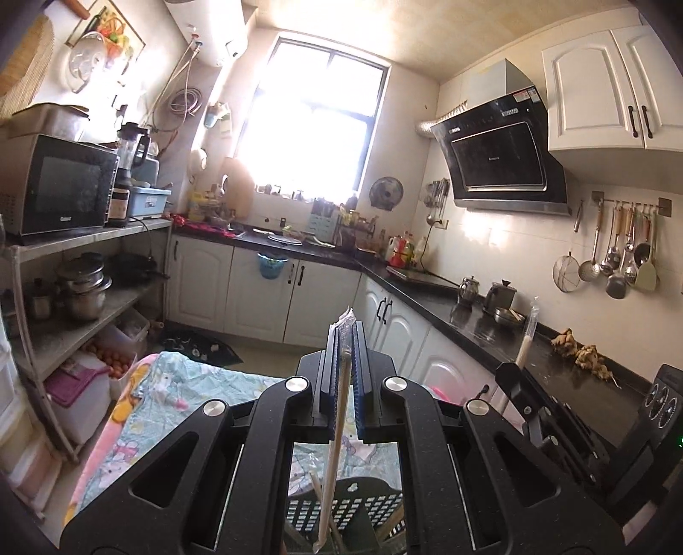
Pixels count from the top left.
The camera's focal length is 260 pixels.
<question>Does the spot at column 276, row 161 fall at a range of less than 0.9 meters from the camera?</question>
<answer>no</answer>
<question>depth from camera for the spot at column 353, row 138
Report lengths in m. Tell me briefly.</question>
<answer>It's 2.13 meters away.</answer>
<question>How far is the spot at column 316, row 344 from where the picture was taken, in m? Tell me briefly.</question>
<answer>Approximately 1.77 meters.</answer>
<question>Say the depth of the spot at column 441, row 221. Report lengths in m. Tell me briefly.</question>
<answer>The spot at column 441, row 221 sits about 1.88 meters away.</answer>
